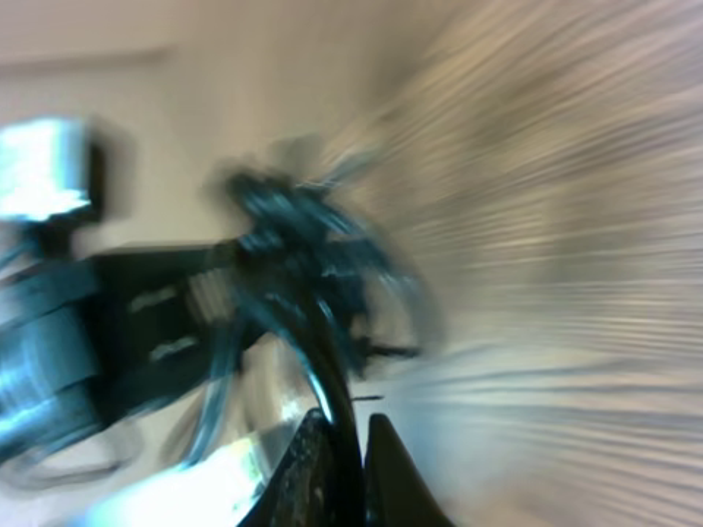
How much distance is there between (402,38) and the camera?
0.255m

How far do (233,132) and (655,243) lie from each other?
54.9cm

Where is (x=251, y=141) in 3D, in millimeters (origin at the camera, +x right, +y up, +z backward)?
(-119, 145, -565)

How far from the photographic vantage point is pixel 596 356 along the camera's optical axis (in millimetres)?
208

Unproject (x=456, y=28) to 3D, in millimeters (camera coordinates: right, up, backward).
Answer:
(49, 109, -218)

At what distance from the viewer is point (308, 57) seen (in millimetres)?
361

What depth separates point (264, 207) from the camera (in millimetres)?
200

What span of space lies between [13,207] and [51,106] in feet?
2.656

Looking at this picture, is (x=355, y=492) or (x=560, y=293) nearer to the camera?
(x=355, y=492)

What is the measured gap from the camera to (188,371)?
19.0 cm

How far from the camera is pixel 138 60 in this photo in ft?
2.953

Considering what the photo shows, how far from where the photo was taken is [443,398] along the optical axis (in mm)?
350

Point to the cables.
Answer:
(324, 278)

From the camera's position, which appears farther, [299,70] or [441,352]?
[299,70]

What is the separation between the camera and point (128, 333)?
7.30 inches

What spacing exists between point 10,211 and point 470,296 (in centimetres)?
23.0

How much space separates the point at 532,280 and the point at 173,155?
2.842 feet

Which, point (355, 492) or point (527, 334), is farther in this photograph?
point (527, 334)
